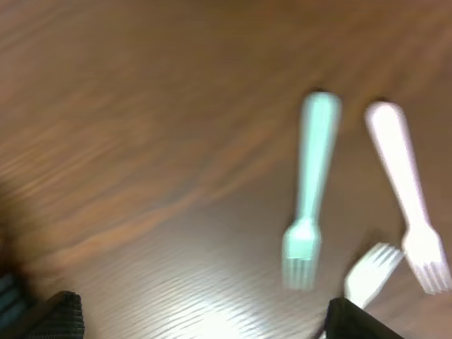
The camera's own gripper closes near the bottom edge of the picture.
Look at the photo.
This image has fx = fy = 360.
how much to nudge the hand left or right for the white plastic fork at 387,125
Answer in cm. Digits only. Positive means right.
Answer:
+14.9
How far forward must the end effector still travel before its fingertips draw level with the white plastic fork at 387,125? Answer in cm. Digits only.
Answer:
21.1
